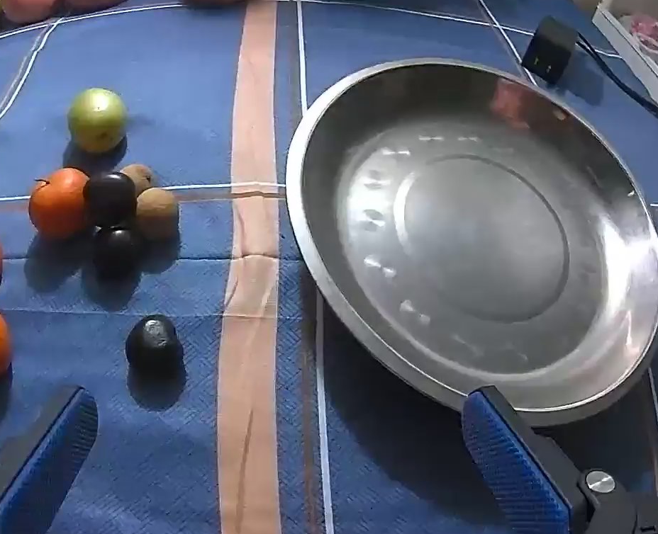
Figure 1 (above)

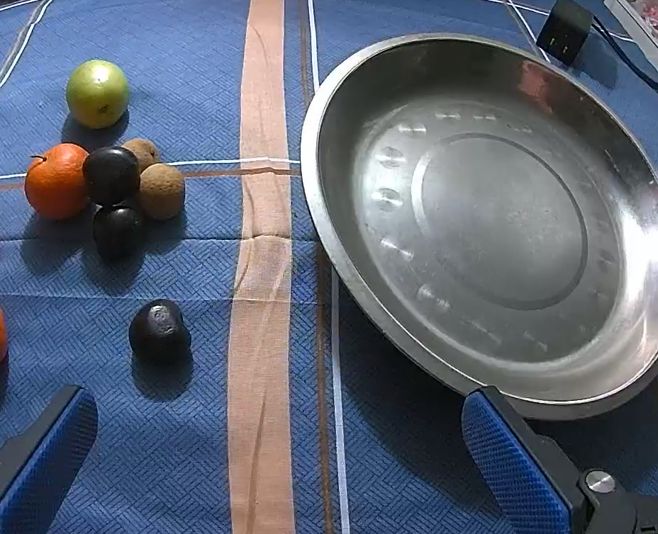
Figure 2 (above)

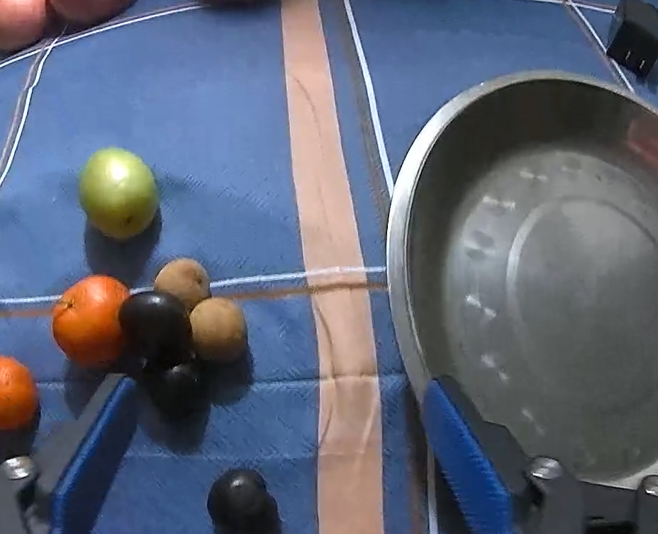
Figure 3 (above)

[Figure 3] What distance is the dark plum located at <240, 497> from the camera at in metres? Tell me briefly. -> Depth: 0.142 m.
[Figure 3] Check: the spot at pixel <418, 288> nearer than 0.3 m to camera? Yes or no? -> yes
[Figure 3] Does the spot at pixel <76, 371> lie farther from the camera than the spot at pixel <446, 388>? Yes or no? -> yes
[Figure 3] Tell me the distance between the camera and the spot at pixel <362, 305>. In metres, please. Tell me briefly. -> Approximately 0.185 m.
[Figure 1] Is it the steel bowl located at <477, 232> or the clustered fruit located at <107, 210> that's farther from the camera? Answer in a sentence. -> That would be the steel bowl.
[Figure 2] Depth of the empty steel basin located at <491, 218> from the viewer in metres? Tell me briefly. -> Estimated at 0.227 m.
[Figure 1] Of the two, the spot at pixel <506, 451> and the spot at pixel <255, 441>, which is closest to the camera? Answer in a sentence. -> The spot at pixel <506, 451> is nearer.
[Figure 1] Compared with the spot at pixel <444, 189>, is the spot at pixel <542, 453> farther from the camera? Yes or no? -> no
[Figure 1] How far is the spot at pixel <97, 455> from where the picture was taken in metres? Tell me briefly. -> Approximately 0.161 m.
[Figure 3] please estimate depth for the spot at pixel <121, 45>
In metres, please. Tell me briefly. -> Looks like 0.260 m.
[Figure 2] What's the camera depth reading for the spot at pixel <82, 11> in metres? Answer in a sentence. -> It's roughly 0.275 m from the lens.
